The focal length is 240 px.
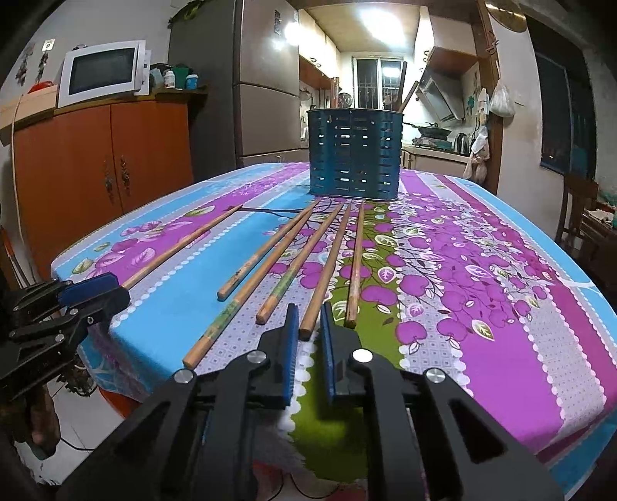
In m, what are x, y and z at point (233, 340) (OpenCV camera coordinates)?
(-0.041, 0.046, 0.118)

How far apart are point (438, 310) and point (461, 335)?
0.97 inches

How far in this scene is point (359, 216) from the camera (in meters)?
0.275

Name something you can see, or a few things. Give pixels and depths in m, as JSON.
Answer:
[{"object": "blue slotted holder", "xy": [354, 154], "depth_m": 0.320}]

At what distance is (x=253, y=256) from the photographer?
191 mm

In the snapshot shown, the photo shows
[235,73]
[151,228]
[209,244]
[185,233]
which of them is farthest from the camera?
[235,73]

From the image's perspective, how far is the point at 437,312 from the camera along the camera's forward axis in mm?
130

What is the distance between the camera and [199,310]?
138 mm

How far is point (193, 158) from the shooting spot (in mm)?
1056

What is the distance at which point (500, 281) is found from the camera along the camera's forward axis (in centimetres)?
15.1

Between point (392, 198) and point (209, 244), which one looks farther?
point (392, 198)

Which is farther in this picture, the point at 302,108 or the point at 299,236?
the point at 302,108

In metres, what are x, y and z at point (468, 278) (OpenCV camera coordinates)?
(0.127, 0.019, 0.158)

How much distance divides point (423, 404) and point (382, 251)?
0.155 metres

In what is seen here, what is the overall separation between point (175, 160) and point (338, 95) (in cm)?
299.0

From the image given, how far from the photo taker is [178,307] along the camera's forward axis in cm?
13.9

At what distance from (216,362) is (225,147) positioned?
3.505ft

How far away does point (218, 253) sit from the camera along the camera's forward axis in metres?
0.207
